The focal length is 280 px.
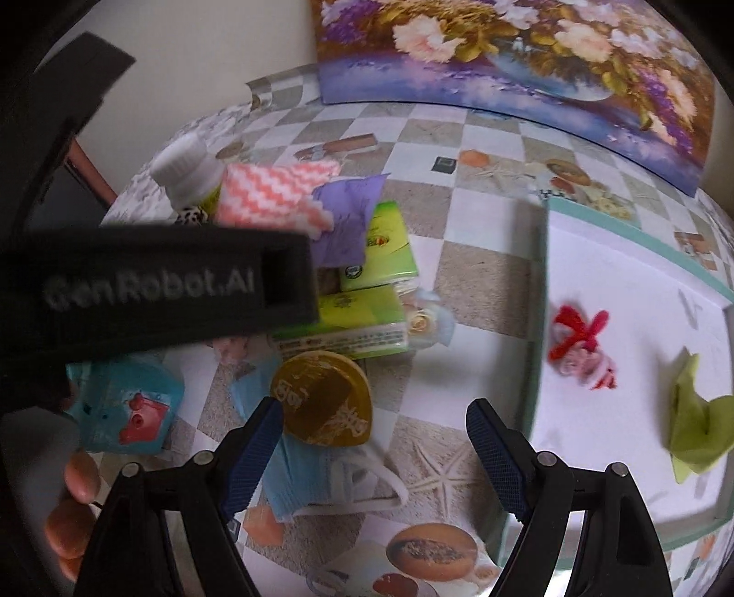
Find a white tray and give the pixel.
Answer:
[642,285]

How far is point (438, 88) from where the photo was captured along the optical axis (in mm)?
256

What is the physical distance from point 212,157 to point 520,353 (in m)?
0.27

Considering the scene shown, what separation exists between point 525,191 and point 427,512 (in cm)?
25.1

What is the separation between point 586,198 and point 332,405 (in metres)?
0.28

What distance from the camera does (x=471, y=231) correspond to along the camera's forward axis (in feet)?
0.62

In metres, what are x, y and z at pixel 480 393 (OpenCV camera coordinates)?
(0.062, 0.040, 0.149)

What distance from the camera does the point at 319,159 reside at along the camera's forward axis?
0.838 ft

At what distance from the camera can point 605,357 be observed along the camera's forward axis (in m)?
0.11

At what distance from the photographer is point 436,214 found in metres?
0.20

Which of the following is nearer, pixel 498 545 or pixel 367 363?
pixel 498 545

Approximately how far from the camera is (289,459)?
0.14 m

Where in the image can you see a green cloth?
[697,423]

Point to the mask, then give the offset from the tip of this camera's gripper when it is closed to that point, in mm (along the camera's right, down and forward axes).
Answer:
(317,478), offset (-31, 49, 8)

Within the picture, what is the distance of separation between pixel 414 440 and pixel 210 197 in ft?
0.74

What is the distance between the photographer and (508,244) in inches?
7.16

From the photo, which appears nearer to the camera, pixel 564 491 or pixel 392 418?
pixel 564 491

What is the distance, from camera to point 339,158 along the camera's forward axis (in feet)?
0.82

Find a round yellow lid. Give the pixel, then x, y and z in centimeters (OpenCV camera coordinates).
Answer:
(321, 400), at (-2.2, 3.3, 11.8)

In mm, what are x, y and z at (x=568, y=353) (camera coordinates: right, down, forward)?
(107, 16, 126)

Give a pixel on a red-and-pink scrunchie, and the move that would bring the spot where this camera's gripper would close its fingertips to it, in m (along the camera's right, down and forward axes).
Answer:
(581, 354), offset (0.110, -0.020, -0.010)

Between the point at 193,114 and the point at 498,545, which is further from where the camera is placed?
the point at 193,114
